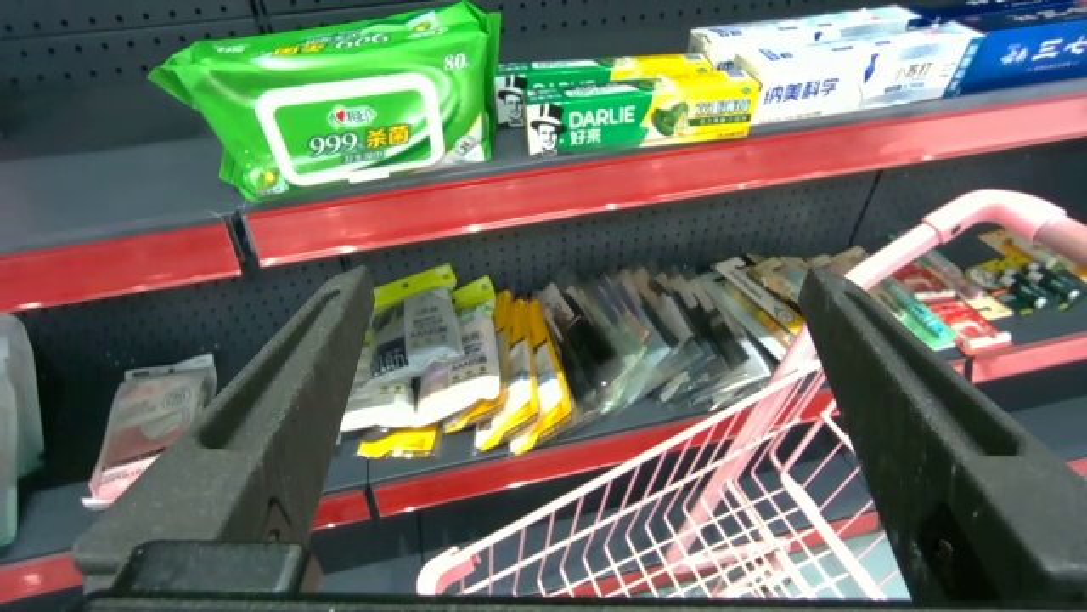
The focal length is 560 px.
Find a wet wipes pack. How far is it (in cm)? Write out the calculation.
Pixel: (352, 102)
Opposite edges: (210, 123), (492, 81)
Apparent size = sqrt((492 - 210)^2 + (123 - 81)^2) = 285 px
Real size: about 18.6 cm
Distance from the camera = focal length * real size / apparent size = 560 * 18.6 / 285 = 36.5 cm
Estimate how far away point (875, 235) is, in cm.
100.4
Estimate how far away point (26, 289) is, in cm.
38.6
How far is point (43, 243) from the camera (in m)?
0.381
